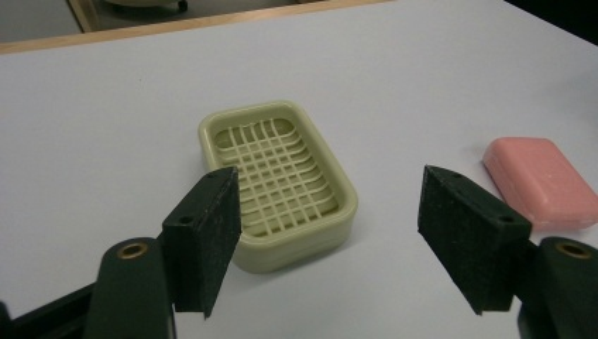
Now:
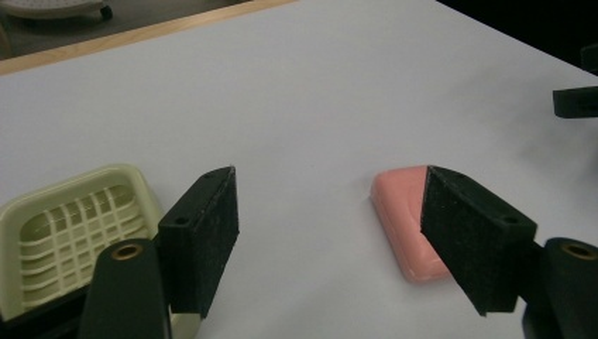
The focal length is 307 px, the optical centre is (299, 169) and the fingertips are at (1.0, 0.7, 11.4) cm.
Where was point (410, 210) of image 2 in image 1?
[528, 168]
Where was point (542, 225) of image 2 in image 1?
out of view
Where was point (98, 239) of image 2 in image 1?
[269, 154]
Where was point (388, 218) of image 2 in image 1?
[506, 174]
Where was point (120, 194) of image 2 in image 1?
[281, 126]
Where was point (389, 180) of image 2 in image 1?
[507, 144]
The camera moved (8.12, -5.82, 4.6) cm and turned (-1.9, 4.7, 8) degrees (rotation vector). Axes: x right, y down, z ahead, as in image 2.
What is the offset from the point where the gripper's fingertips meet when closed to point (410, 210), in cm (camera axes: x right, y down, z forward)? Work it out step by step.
In image 1: (528, 168)
Lens distortion: small
With the camera's turn undone = (528, 168) rotated by (1.9, -4.7, -8) degrees = (489, 130)
Parallax in y = 130 - 210 = -80 px
Pixels from centre = 130 - 169 = -39 px
Depth = (focal length * move down - pixels from centre * move ahead) / parallax = (307 * (-5.82) - (-39) * 4.6) / (-80) = (-1786.74 - (-179.4)) / (-80) = -1607.34 / (-80) = 20.1 cm
Right of the camera = (x - centre x) * depth / focal length = (410 - 299) * 20.1 / 307 = 7.3 cm
Down from the camera = (y - centre y) * depth / focal length = (210 - 169) * 20.1 / 307 = 2.7 cm
Offset = (right, down, depth) - fingertips = (7.3, 2.7, 20.1) - (1.0, 0.7, 11.4) = (6.3, 2.0, 8.7) cm
Is that point where the fingertips would close? no
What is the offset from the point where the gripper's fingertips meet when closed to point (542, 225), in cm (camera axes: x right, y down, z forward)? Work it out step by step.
In image 1: out of view, so can't triangulate
Depth by eye ≈ 23.0 cm
Right of the camera ≈ 18.4 cm
Down from the camera ≈ 4.2 cm
Offset = (right, down, depth) - fingertips = (18.4, 4.2, 23.0) - (1.0, 0.7, 11.4) = (17.4, 3.5, 11.6) cm
Is that point where the fingertips would close? no
